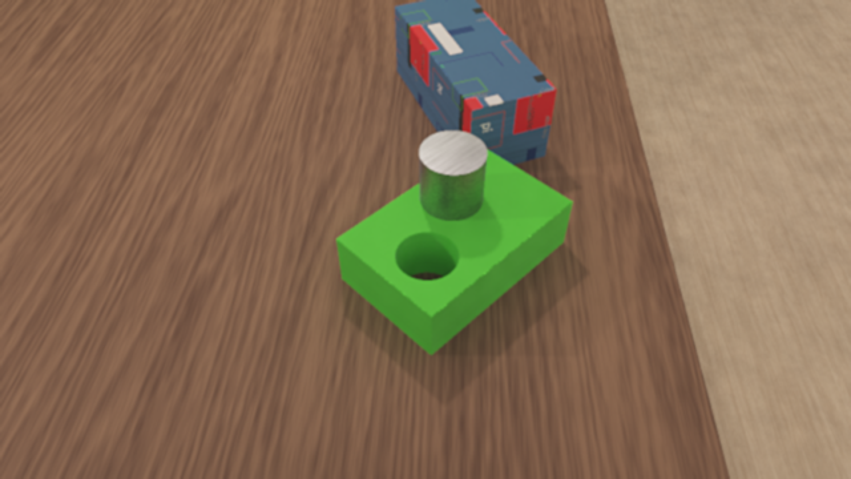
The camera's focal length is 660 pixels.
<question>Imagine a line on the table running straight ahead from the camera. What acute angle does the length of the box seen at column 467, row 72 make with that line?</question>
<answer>22°</answer>
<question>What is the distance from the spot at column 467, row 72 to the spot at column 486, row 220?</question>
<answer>0.152 m</answer>
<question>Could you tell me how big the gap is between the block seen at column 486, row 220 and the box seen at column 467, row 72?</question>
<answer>0.010 m</answer>
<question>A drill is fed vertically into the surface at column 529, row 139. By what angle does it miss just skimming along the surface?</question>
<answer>0°</answer>
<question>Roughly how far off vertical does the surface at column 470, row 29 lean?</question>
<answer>90°</answer>
